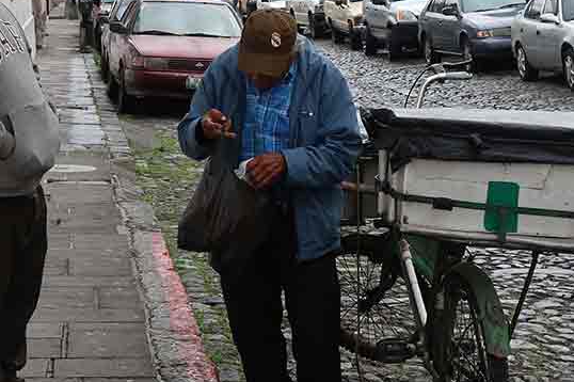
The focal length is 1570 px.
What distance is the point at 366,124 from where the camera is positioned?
17.2 feet

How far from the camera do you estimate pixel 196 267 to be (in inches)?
345

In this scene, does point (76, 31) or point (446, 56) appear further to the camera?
point (76, 31)

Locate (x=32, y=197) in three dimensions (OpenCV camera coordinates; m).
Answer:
(-0.88, 0.02, 5.44)

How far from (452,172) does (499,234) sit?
236mm

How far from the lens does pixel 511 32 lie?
2314cm

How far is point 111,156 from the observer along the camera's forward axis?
1396 centimetres

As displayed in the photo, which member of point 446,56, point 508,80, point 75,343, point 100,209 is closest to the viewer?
point 75,343

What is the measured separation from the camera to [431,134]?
15.9ft

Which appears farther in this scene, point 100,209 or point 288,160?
point 100,209

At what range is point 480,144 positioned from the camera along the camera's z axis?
4.77 meters

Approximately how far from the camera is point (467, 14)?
24.8 metres

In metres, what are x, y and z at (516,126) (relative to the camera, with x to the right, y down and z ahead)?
(0.69, -0.19, 4.73)

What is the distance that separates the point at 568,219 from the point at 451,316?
0.51 m

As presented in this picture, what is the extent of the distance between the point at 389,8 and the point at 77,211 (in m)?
19.1

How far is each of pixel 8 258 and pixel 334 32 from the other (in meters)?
30.7

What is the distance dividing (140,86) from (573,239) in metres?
14.0

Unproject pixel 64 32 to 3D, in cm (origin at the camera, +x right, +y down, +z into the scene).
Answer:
(-619, -440, 4352)

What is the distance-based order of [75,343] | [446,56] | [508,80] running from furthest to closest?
[446,56], [508,80], [75,343]

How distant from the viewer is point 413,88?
19.1ft

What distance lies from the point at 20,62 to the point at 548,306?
3416mm

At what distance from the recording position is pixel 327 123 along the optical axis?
5121mm

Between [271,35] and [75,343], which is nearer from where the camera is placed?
[271,35]
